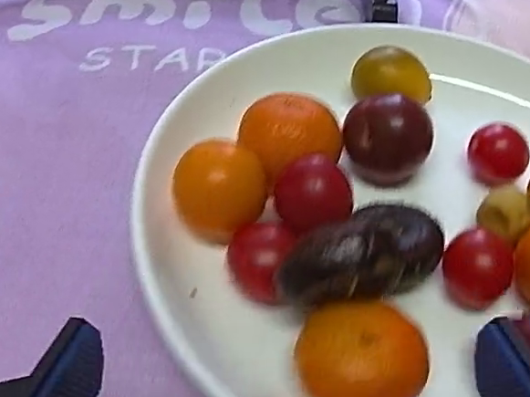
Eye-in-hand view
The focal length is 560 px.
Q: Jaw opening for the red tomato @ (x=475, y=262)?
A: Approximately 2.9 cm
Q: I'd like to know the distance between the small orange @ (x=358, y=352) and the red tomato @ (x=475, y=262).
A: Approximately 6.7 cm
Q: Estimate depth: the white oval plate @ (x=232, y=344).
A: Approximately 19.2 cm
Q: Of the red tomato @ (x=475, y=262) and the small orange @ (x=358, y=352), which one is farther from the camera?
A: The red tomato
